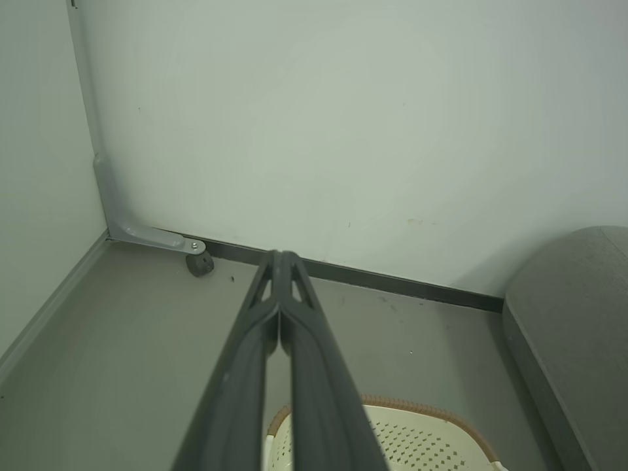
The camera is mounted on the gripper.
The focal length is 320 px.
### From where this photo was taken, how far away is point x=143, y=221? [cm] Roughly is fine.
approx. 68cm

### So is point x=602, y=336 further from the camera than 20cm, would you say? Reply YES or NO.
YES

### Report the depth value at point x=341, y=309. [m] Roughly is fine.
approx. 0.71m

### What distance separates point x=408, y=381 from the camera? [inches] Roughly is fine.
approx. 24in

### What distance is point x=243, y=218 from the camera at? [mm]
approx. 672mm

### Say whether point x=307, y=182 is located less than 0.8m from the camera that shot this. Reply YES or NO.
YES

